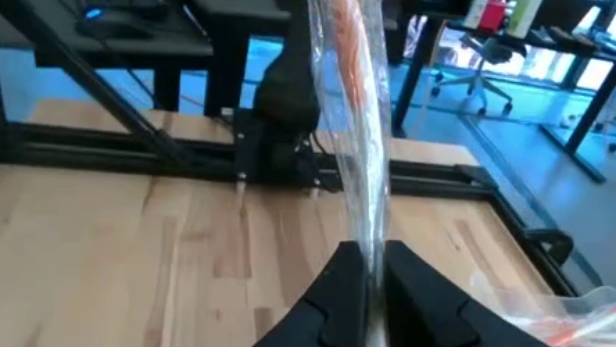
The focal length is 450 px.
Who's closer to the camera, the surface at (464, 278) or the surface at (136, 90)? the surface at (464, 278)
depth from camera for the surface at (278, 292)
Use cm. 49.9 cm
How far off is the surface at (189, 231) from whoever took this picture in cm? 55.0 cm
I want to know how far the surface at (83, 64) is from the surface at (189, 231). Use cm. 22.8 cm
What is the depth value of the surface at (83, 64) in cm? 53.3 cm
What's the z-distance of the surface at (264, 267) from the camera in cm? 52.5 cm
